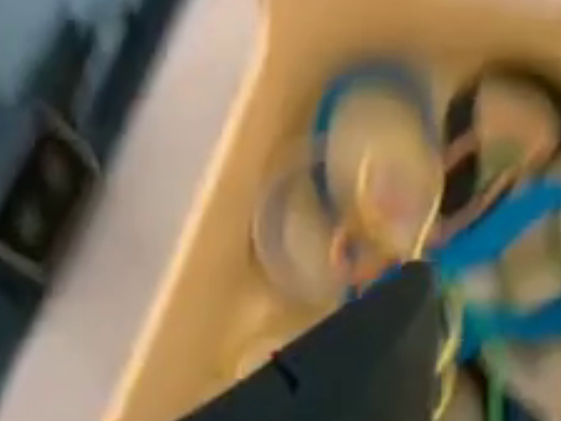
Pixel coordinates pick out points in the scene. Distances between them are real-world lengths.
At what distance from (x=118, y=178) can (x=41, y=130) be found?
4.4cm

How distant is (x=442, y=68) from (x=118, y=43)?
0.411 feet

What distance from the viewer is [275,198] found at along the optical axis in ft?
0.90

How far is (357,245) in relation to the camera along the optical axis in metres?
0.26

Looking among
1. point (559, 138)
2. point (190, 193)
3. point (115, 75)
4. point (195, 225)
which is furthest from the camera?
point (115, 75)

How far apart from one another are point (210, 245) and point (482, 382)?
91 millimetres

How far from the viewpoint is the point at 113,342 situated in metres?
0.28

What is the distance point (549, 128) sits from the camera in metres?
0.26

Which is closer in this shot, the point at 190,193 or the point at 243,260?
the point at 243,260

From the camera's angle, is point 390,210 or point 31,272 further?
point 31,272

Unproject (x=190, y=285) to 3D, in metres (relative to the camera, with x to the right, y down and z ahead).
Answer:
(-0.023, 0.021, 0.243)

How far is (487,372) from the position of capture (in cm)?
24.3

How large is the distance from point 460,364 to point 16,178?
0.14 m

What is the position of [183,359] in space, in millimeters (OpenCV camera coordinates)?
(-26, 42, 249)

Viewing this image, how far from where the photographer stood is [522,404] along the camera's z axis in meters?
0.24

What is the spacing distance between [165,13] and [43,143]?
0.09 metres

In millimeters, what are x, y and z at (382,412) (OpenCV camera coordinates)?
(10, 19, 76)

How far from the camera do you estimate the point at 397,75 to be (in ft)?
0.94

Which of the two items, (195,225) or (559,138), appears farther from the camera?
(559,138)

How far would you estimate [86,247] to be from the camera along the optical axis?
296 millimetres

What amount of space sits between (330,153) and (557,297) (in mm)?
91

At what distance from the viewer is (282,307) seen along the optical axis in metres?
0.27

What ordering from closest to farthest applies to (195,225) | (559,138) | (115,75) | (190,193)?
(195,225) → (559,138) → (190,193) → (115,75)
